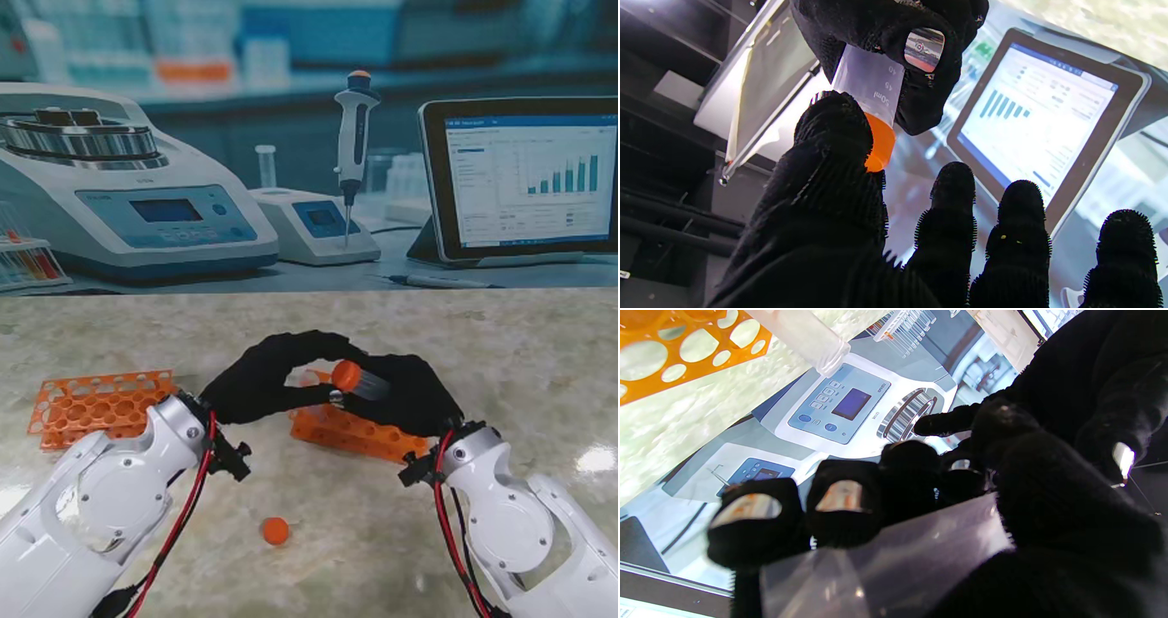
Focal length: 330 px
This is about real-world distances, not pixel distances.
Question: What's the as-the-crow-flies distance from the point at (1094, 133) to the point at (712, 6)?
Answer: around 5.12m

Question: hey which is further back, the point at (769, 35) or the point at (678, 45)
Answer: the point at (678, 45)

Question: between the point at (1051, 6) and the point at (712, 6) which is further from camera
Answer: the point at (712, 6)

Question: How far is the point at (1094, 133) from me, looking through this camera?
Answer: around 0.62m

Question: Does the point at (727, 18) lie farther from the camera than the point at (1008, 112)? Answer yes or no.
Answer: yes

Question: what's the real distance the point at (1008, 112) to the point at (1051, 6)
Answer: around 0.26m

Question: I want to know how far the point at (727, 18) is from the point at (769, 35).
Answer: around 2.91m

